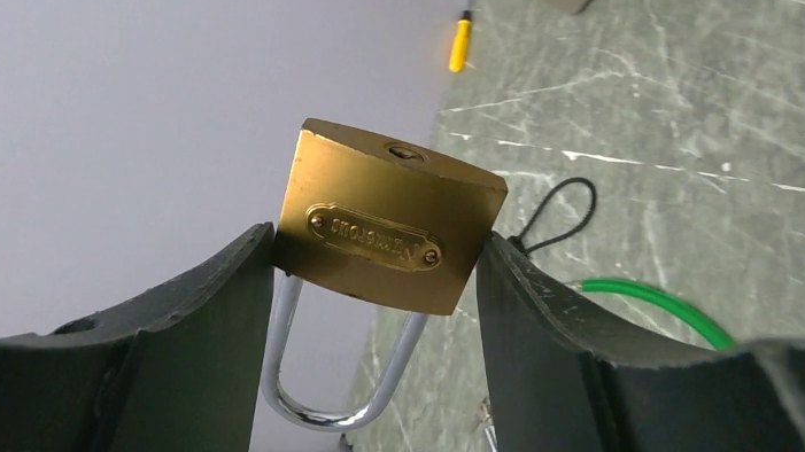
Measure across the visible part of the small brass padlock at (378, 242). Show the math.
Physical size ≈ 4.6 cm
Edges: (361, 299), (409, 143)
Size in pixels = √((409 − 361)² + (299 − 143)²) = 163 px
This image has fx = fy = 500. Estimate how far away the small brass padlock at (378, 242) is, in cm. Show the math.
Distance from the camera = focal length × physical size / size in pixels = 500 × 4.6 / 163 = 14.1 cm
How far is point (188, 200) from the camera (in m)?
0.65
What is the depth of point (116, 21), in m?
0.57
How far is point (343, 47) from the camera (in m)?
0.71
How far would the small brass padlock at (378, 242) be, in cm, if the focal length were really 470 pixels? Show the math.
Distance from the camera = focal length × physical size / size in pixels = 470 × 4.6 / 163 = 13.3 cm
